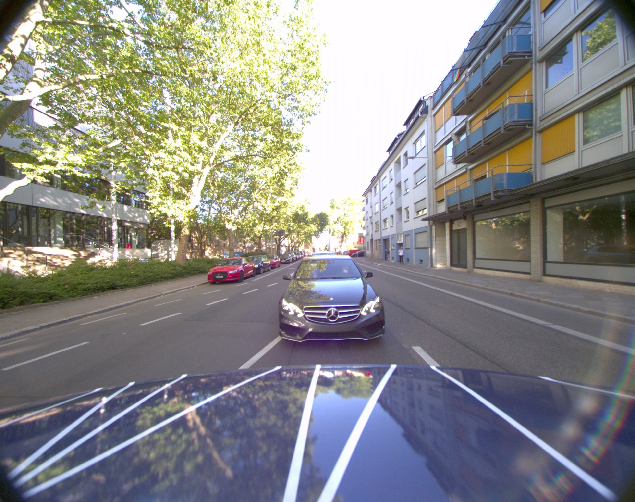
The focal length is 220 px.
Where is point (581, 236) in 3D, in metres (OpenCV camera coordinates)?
(14.98, -0.97, 12.71)

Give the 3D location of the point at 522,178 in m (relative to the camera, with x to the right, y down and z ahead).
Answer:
(8.23, -3.02, 9.02)

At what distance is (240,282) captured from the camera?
12.4 metres

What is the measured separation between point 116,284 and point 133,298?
5.73 ft

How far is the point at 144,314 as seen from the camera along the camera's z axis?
678 cm

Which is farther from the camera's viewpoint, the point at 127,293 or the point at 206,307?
the point at 127,293

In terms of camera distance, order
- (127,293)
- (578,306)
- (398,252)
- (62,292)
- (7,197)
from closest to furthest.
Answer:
(578,306) → (7,197) → (62,292) → (127,293) → (398,252)

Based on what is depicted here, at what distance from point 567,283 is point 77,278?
18.6 meters

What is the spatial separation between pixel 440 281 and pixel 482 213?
4.27m

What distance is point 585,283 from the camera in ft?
24.4

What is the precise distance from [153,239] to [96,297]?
30620 millimetres

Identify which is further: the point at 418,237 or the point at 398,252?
the point at 398,252

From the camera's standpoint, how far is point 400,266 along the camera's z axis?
21257 mm

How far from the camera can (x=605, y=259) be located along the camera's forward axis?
12.7 meters

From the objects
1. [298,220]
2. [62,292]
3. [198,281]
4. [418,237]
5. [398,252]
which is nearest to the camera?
[62,292]

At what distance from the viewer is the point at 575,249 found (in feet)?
41.7

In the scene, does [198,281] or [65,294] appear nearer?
[65,294]

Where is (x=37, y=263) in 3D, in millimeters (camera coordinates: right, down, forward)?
(-15615, 568, 12363)

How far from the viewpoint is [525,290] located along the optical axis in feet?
27.1

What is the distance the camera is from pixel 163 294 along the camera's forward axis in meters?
9.68

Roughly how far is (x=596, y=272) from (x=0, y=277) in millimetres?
19253

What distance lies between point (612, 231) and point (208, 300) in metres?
21.5

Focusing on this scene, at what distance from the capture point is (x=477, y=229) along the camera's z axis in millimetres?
12806
